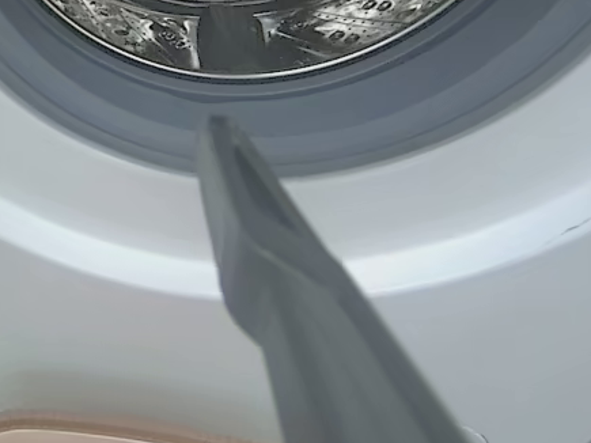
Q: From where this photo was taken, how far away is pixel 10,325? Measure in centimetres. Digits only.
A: 43.3
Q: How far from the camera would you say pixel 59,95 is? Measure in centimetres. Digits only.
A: 33.5
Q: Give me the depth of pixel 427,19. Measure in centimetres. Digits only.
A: 40.7
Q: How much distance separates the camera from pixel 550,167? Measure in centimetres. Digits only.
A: 39.7
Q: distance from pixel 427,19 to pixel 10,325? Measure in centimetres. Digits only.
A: 32.2
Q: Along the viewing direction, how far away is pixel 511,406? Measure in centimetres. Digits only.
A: 52.0
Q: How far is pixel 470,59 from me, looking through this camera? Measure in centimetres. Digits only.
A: 36.3
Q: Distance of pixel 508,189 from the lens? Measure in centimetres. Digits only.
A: 40.5
